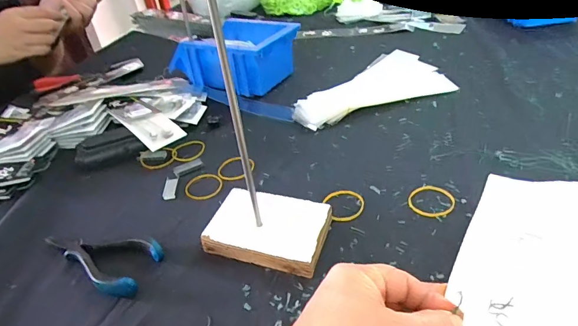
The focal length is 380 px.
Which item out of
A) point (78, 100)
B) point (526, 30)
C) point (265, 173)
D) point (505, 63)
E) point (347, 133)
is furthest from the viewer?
point (526, 30)

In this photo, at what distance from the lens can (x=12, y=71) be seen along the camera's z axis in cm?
69.6

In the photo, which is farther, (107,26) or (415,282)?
(107,26)

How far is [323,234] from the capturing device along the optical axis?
332 mm

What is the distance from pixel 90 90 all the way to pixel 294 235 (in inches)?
15.51

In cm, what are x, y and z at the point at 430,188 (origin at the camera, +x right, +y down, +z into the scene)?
(14.1, 2.5, 38.1)

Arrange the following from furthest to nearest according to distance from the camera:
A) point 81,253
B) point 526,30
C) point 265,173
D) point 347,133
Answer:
point 526,30
point 347,133
point 265,173
point 81,253

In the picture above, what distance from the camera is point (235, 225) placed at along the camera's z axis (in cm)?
34.0

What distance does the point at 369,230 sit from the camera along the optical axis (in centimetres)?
34.6

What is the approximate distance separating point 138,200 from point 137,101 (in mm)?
189

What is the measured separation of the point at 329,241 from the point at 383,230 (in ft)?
0.17

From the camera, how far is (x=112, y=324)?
29.1 cm

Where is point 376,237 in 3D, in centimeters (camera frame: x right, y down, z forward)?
(7.7, 6.5, 33.7)

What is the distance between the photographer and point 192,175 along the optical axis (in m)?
0.44

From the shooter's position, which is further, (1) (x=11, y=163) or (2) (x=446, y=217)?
(1) (x=11, y=163)

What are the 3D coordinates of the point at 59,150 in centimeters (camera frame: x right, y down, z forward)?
(-29.8, -1.6, 49.9)

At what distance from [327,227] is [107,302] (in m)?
0.19

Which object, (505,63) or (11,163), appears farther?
(505,63)

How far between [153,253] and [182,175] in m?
0.12

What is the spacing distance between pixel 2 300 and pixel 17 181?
162 millimetres

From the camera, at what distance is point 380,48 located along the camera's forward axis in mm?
694

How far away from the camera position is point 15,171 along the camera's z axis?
446 millimetres

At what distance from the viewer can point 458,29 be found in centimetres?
73.7
